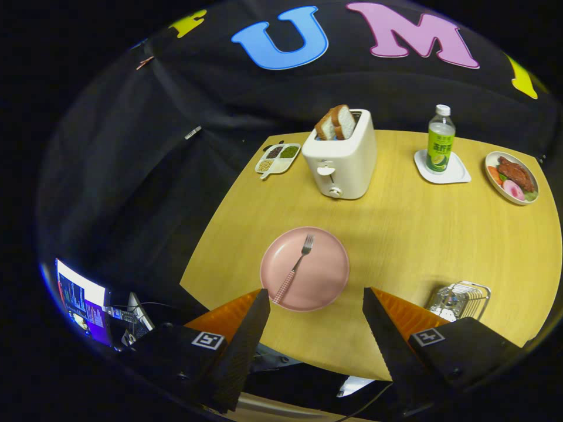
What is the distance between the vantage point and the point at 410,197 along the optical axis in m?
0.374

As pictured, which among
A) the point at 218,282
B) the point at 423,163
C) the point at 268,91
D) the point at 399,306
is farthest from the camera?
the point at 268,91

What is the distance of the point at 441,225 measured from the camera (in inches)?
11.80

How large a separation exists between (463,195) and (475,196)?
3.7cm

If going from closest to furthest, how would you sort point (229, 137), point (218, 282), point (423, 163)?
point (423, 163)
point (218, 282)
point (229, 137)

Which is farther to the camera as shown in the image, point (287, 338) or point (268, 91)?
point (268, 91)

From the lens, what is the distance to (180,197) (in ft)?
2.996

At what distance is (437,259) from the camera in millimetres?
267

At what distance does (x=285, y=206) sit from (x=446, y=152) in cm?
44.9

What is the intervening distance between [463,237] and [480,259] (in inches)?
2.77

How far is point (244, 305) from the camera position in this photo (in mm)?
114

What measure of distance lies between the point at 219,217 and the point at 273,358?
1.081 metres

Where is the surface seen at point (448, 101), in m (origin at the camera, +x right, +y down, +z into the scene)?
(0.507, -0.433, 0.339)

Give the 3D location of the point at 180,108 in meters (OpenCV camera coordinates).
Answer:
(-0.561, -0.606, 0.758)

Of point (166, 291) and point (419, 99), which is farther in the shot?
point (166, 291)

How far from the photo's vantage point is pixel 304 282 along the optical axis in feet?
1.229

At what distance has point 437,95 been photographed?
0.346 metres

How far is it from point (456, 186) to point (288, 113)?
27.63 inches

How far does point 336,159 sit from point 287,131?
590 millimetres

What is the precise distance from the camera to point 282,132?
2.791 feet

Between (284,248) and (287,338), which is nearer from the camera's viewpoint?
(287,338)

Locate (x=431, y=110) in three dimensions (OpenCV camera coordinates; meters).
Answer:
(0.478, -0.411, 0.414)

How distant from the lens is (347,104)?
57.6 cm
